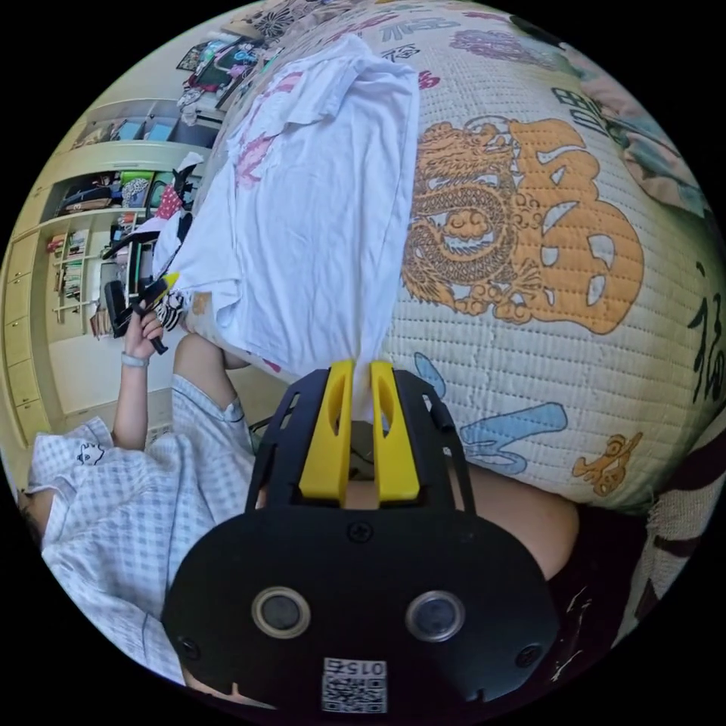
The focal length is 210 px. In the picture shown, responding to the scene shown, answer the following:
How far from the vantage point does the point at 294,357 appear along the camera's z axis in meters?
0.258

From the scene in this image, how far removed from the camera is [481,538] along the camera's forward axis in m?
0.040

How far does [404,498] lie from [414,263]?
151 mm

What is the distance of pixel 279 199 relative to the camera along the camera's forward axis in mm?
220

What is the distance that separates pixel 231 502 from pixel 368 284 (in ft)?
1.131

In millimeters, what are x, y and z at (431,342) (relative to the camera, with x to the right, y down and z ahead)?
(49, -19, 151)

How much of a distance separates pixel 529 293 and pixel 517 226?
0.046 meters

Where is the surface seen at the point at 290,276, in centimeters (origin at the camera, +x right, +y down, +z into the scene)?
(-8.8, -11.0, 23.0)

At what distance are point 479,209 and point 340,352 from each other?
0.167 metres

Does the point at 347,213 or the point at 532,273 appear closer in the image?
the point at 532,273

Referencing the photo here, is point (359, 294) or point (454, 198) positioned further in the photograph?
point (359, 294)

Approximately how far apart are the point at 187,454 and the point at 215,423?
4.38 inches

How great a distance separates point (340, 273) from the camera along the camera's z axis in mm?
186

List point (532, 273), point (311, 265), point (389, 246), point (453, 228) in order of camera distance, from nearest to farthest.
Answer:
point (532, 273)
point (453, 228)
point (389, 246)
point (311, 265)

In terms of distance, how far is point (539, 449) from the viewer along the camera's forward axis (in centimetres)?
11.2

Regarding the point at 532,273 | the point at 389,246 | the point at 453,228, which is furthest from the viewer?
the point at 389,246

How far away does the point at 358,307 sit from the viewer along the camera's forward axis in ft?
0.587

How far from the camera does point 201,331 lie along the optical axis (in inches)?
20.89

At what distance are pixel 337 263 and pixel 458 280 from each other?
0.112 meters

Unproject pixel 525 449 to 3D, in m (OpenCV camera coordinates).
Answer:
(0.112, 0.056, 0.118)

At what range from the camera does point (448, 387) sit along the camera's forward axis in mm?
148

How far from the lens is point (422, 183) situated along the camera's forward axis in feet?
0.412

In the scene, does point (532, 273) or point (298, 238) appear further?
point (298, 238)
